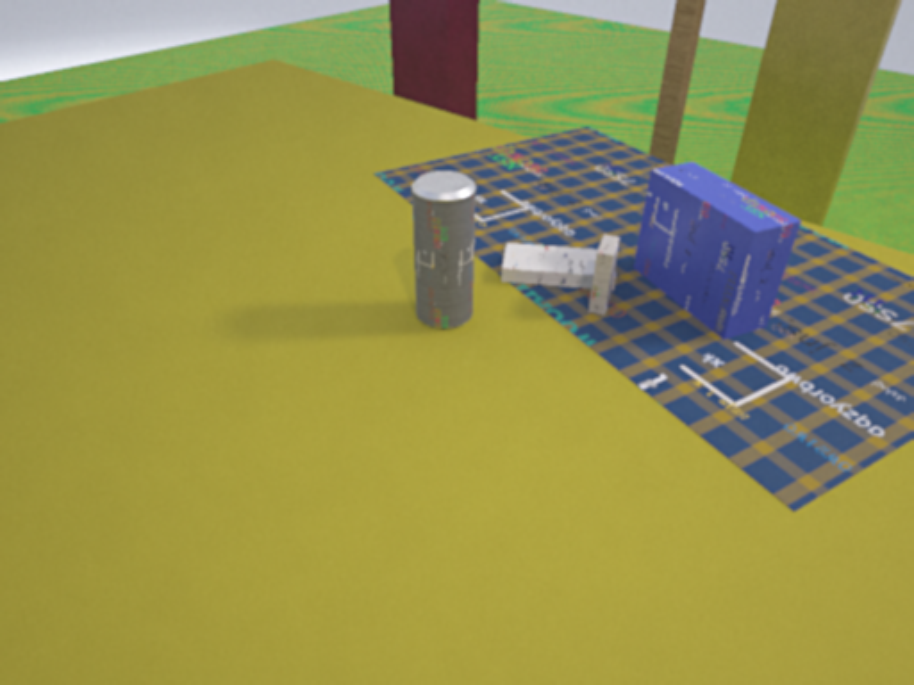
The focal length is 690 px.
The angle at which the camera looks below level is 37 deg.
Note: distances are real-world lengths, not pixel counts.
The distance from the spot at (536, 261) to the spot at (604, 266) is 9 centimetres.
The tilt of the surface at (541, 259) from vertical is 90 deg.
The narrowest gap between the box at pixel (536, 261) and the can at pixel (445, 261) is 6 centimetres.
